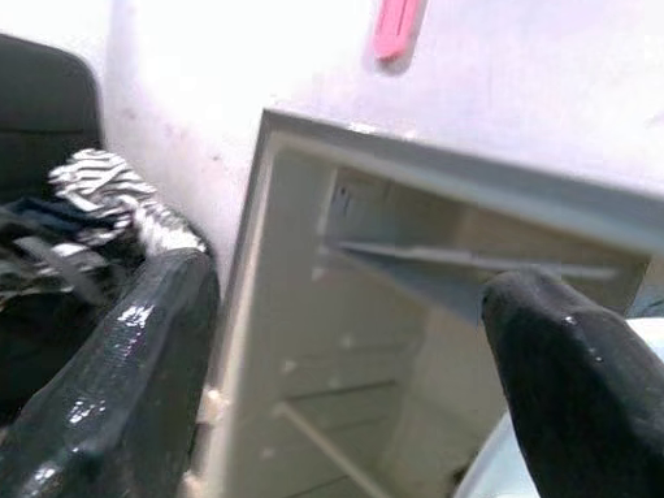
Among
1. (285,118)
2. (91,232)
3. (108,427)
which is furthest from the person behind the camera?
(91,232)

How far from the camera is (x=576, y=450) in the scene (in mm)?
70

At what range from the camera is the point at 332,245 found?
0.622m

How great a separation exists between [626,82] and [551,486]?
63.3cm

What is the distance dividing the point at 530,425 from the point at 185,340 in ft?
0.180

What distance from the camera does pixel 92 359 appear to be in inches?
2.45

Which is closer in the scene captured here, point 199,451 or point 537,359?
point 537,359

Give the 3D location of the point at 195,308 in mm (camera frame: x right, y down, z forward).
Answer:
(-22, 9, 81)

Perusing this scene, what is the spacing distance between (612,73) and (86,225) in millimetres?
1000

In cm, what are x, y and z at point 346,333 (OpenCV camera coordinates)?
(1.9, 11.2, 69.3)

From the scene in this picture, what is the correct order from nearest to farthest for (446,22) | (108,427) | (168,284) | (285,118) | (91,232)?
(108,427)
(168,284)
(285,118)
(446,22)
(91,232)

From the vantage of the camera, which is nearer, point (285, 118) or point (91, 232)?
point (285, 118)

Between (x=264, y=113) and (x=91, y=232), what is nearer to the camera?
(x=264, y=113)

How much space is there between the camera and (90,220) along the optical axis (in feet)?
3.647

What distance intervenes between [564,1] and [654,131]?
0.197 metres

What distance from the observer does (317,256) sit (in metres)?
0.622

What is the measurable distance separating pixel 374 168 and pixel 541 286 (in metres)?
0.385

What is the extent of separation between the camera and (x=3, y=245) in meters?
0.937

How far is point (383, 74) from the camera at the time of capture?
87.1 cm

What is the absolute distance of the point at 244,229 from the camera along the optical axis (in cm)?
57.6

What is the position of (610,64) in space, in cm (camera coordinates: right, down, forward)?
(31.6, -21.0, 60.4)

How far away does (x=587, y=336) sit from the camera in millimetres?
71

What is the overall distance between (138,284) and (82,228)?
1.138 m
